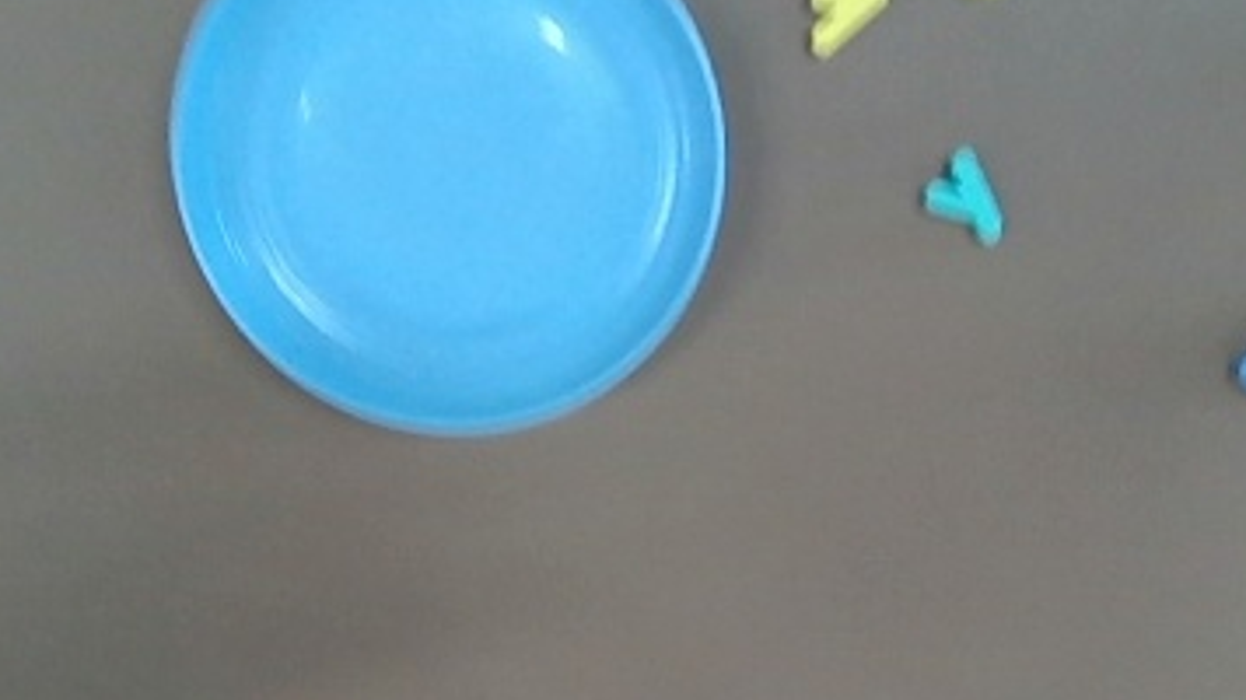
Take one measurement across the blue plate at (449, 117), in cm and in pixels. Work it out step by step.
Actual span: about 19.5 cm
Opposite edges: (173, 148), (722, 148)
Span in the image = 722 - 173 = 549 px
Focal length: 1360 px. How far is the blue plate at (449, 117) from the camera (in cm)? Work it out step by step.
Distance from the camera = focal length * actual span / span in the image = 1360 * 19.5 / 549 = 48.3 cm
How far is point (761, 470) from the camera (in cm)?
54.9
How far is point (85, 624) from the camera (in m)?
0.556
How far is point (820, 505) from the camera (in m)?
0.553
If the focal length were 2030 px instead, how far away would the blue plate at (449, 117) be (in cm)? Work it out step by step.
Distance from the camera = focal length * actual span / span in the image = 2030 * 19.5 / 549 = 72.1 cm
